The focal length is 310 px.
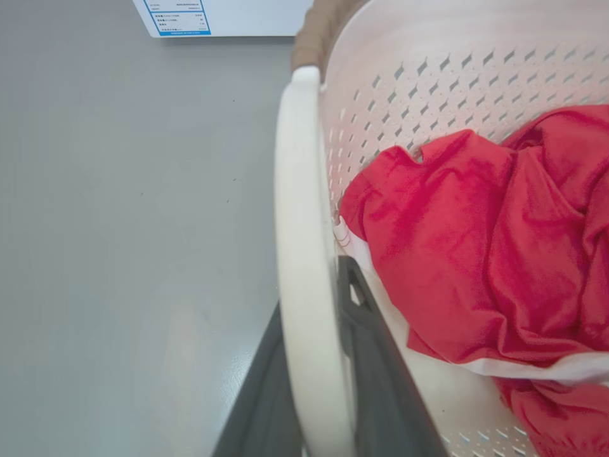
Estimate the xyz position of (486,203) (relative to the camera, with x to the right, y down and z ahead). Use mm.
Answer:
(122, -17, 200)

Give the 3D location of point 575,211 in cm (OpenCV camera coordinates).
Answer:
(17.4, -1.2, 18.3)

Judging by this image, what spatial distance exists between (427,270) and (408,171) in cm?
6.8

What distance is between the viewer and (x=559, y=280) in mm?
172

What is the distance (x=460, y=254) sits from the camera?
196mm

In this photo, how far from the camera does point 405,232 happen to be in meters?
0.197

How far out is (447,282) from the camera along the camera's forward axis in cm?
18.6

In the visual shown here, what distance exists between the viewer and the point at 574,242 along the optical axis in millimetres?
180

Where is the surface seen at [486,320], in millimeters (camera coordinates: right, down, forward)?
(108, 55, 173)

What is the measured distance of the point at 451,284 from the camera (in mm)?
186

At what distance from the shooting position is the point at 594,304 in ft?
0.514

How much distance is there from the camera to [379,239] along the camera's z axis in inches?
7.70

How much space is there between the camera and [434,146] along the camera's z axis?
0.207 metres
